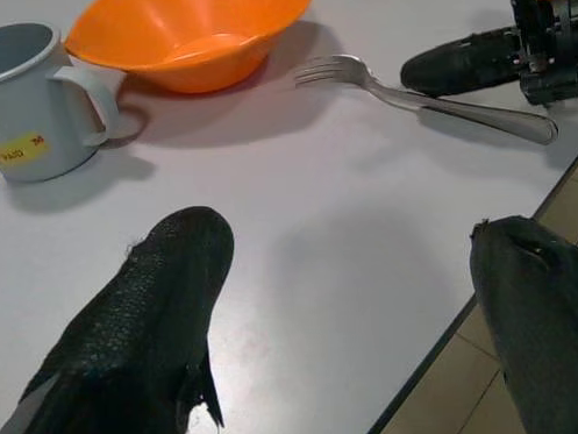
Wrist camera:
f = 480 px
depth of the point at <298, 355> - 8.5 in
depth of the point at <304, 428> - 7.7 in
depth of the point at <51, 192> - 12.2 in
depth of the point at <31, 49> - 12.1 in
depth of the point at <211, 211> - 3.9 in
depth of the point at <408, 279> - 9.2 in
